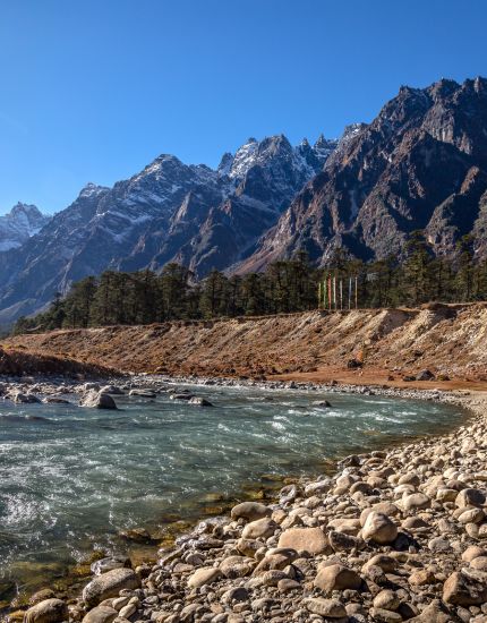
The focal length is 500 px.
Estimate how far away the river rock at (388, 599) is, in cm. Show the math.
Edges: (373, 600), (400, 600)
True span ≈ 32.3 cm
Span in the image = 400 - 373 = 27 px
Depth = focal length * true span / span in the image = 500 * 32.3 / 27 = 598.1 cm
